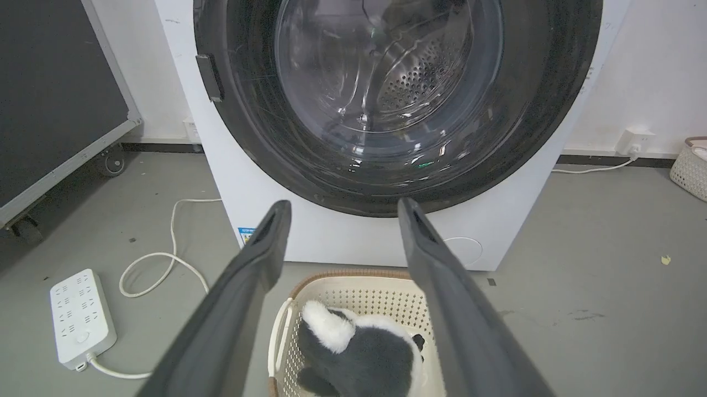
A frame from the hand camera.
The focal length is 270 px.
How far does the spot at (x=172, y=191) sit from the spot at (x=577, y=315)? Answer in cm. Just the number.
=> 119.6
What margin of depth does the spot at (x=172, y=191) have over the spot at (x=494, y=68)? Answer in cm. Just the number.
=> 55.8
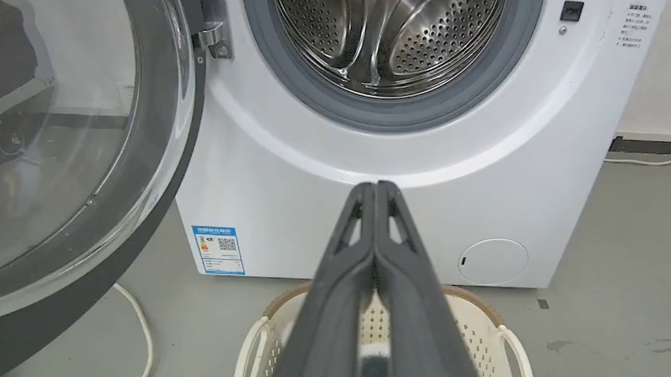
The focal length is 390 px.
How far does the spot at (x=368, y=120) sit from the spot at (x=290, y=199)? Answer in cm. Just the number.
=> 16.4
What margin of depth does the spot at (x=651, y=227) have over the spot at (x=290, y=199)? Answer in cm. Just the number.
=> 20.5
